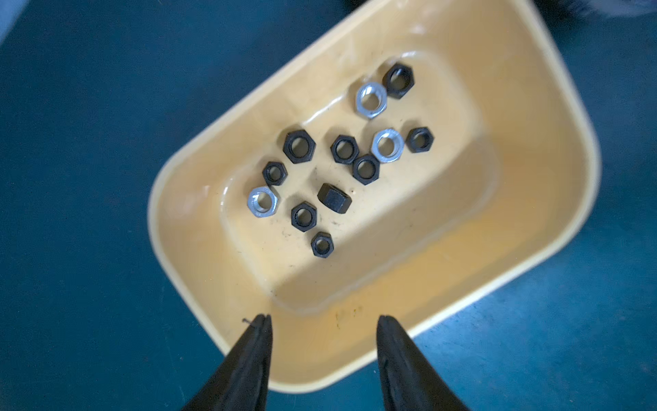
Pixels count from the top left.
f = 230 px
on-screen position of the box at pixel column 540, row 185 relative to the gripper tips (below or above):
above
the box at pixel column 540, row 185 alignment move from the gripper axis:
right by 14.1 cm, then up by 2.8 cm
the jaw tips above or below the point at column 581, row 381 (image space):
above
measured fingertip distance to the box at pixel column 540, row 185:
16.3 cm
